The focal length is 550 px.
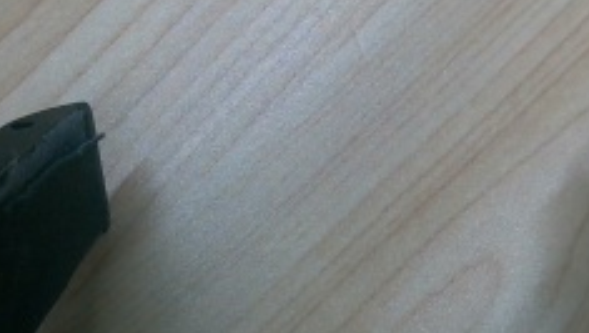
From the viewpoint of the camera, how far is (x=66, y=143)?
0.260 ft

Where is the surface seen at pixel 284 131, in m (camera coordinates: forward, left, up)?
(0.103, 0.002, 0.007)

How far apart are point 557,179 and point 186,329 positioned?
70 millimetres

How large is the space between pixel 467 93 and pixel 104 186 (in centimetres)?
6.9

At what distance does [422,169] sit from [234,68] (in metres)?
0.041

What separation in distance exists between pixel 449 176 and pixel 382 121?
0.64 inches

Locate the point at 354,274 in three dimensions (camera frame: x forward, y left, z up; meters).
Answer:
(0.093, -0.010, -0.018)

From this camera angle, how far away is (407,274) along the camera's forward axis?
0.305 feet

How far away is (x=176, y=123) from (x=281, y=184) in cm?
2.3

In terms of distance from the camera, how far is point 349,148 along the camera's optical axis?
10.1 cm

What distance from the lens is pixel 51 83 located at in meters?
0.109

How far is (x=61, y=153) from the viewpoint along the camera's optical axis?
0.078m

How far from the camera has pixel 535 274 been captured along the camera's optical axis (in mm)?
92

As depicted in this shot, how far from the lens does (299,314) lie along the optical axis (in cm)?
9.2

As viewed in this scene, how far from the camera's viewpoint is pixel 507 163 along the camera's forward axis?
3.86 inches

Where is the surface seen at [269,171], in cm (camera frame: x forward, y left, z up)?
(10.0, 0.4, -0.1)

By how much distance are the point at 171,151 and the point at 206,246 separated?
19 mm

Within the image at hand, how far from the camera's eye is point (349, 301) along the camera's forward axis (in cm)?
9.2
